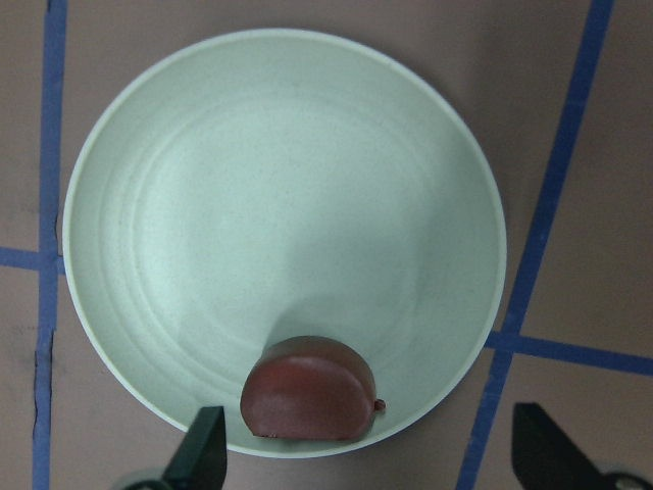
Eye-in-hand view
Along the gripper's pointing direction, would the plate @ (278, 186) lie beyond a 30 mm advance?
Yes

does the tool need to go right to center on the plate
No

